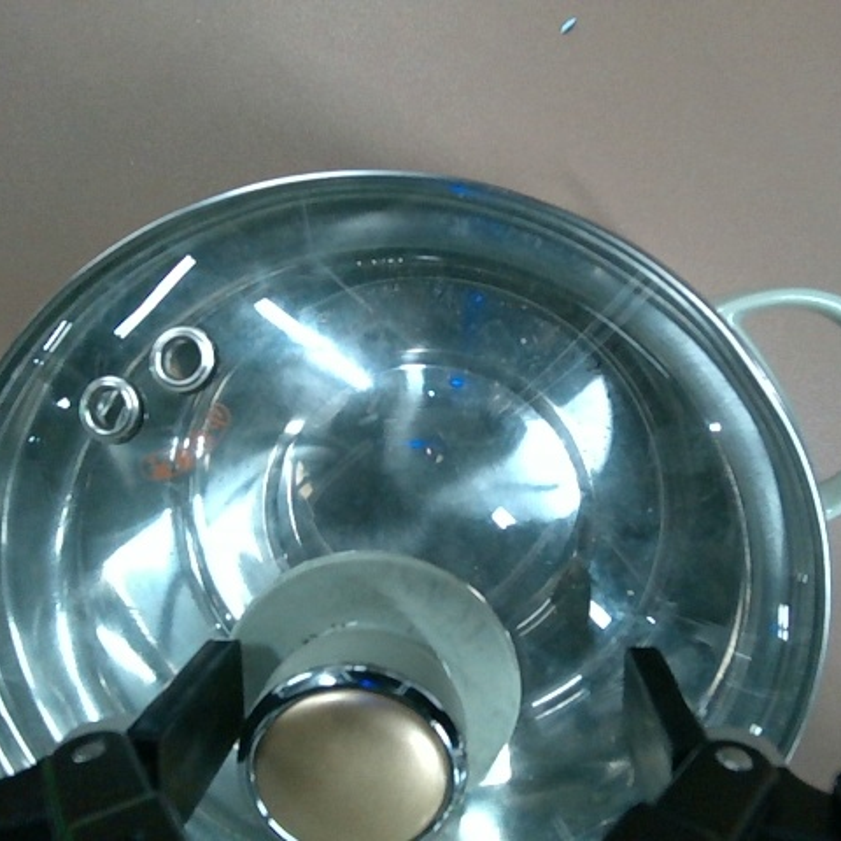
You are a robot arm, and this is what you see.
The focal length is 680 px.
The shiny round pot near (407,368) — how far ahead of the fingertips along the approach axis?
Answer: Still 0.061 metres.
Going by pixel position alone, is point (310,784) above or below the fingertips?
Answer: Point (310,784) appears below the fingertips in the photo.
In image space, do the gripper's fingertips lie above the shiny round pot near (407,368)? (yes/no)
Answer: No.
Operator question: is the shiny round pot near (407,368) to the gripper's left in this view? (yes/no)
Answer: yes
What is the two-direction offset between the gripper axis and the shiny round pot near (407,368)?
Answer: You'd move 0.012 metres to the left and 0.076 metres up.
